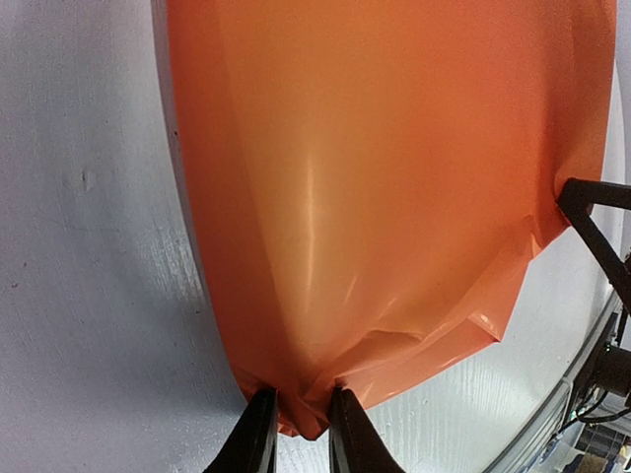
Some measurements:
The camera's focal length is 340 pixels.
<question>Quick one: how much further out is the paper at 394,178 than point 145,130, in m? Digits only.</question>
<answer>0.034</answer>
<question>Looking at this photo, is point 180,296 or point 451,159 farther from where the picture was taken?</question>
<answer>point 451,159</answer>
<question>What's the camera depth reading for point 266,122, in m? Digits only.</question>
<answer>0.080</answer>
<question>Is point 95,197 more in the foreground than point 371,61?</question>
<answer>yes</answer>
